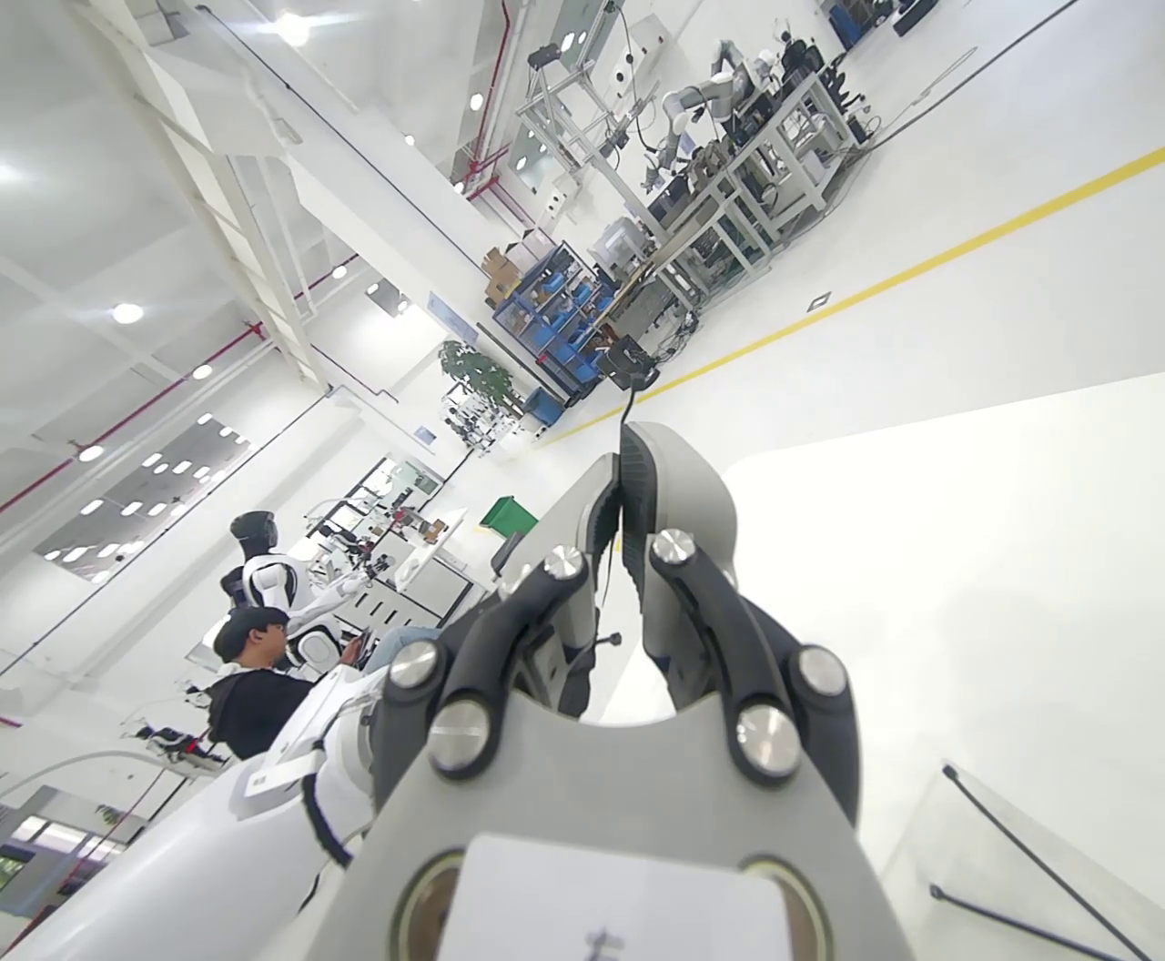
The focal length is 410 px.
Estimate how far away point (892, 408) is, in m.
1.395
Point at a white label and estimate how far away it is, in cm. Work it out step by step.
Pixel: (528, 899)
Edge pixels: (455, 897), (782, 897)
Apparent span = 782 - 455 = 327 px
Physical span ≈ 3.4 cm
Depth = focal length · physical span / apparent span = 410 · 3.4 / 327 = 4.3 cm
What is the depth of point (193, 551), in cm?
511.8
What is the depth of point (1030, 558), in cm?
25.9
